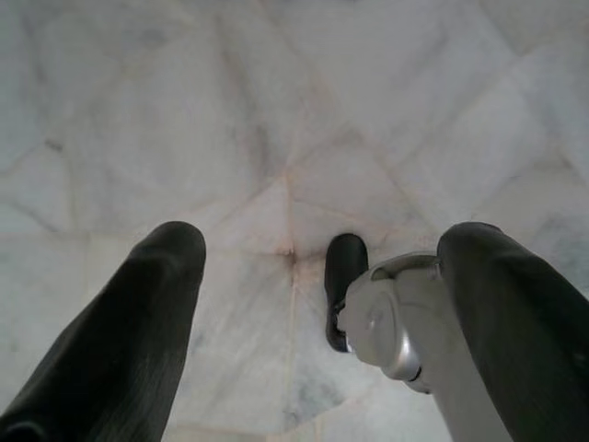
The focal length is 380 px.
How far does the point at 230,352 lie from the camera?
626 mm

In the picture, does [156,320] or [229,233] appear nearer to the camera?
[156,320]

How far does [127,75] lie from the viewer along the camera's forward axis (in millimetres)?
640

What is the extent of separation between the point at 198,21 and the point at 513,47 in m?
0.53

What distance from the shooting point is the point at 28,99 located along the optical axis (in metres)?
0.65

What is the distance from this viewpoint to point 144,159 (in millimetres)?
640

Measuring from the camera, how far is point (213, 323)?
2.066ft

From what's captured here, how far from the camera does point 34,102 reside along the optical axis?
646 millimetres

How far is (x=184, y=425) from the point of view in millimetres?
629

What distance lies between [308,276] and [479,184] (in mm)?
321

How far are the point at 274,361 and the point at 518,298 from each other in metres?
0.60

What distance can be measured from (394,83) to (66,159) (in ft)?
1.88

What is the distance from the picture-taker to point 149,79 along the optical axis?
63.9 centimetres

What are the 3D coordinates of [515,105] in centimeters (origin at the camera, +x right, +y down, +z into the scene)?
(36.4, -19.0, 62.5)

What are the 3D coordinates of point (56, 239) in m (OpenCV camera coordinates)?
(-0.416, 0.035, 0.649)

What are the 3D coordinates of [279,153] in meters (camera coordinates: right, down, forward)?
(-0.030, -0.111, 0.630)

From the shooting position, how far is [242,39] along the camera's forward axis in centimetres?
63.5

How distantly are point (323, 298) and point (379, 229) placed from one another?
0.481 feet

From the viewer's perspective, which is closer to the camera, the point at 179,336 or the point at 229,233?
the point at 179,336

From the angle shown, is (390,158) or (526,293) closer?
(526,293)

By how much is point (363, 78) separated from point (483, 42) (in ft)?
0.69
